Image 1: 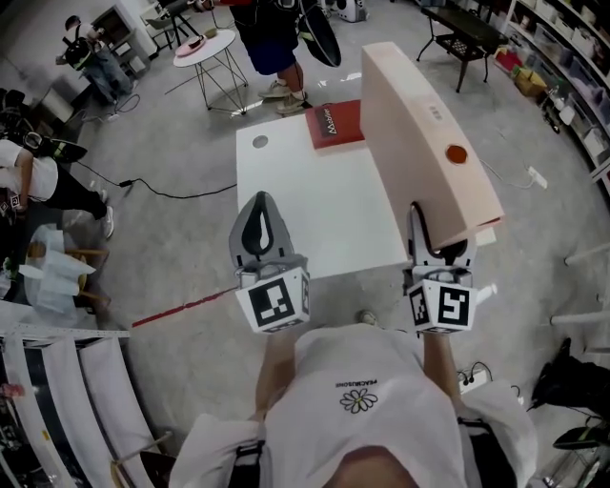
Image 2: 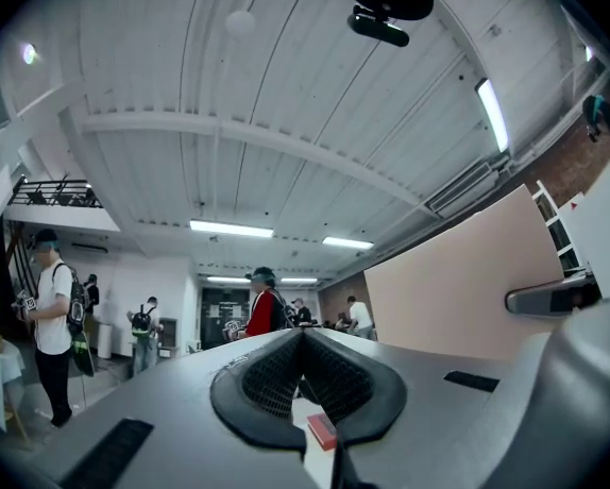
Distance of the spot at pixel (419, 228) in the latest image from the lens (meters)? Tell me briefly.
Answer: It's roughly 3.65 m from the lens.
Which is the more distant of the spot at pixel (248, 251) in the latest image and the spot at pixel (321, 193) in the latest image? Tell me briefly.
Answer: That's the spot at pixel (248, 251) in the latest image.
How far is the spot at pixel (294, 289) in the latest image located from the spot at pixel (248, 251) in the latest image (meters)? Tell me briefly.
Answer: Estimated: 2.13 m.
